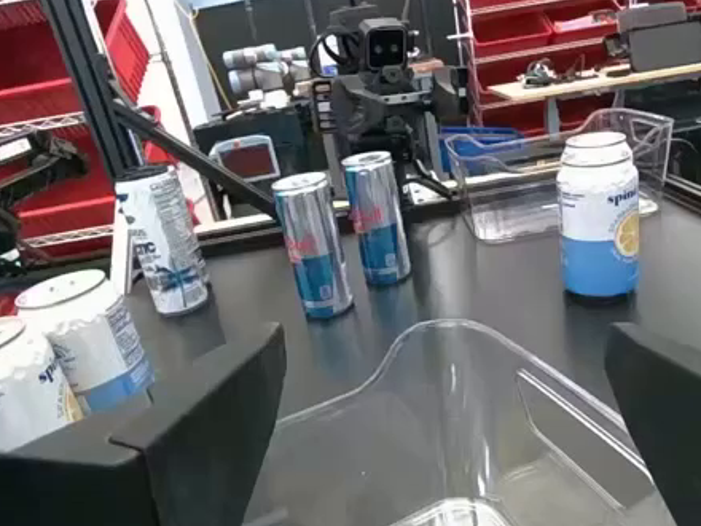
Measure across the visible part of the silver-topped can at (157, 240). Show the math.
Actual size ≈ 6.6 cm
Edges: (135, 248), (194, 229)
Size in pixels = √((194 − 135)² + (248 − 229)²) = 62 px
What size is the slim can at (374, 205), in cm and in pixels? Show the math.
Actual size ≈ 14.4 cm
Edges: (366, 153), (388, 285)
Size in pixels = √((388 − 366)² + (285 − 153)²) = 134 px
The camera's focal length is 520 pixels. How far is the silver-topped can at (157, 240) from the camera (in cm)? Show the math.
Depth = focal length × actual size ÷ size in pixels = 520 × 6.6 ÷ 62 = 55.4 cm
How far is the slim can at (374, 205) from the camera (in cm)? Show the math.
Depth = focal length × actual size ÷ size in pixels = 520 × 14.4 ÷ 134 = 55.9 cm
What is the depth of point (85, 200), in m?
1.520
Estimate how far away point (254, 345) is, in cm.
9.2
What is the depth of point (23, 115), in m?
1.462
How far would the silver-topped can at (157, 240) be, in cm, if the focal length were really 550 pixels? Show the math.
Depth = focal length × actual size ÷ size in pixels = 550 × 6.6 ÷ 62 = 58.5 cm
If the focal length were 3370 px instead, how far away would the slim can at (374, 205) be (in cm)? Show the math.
Depth = focal length × actual size ÷ size in pixels = 3370 × 14.4 ÷ 134 = 362.1 cm
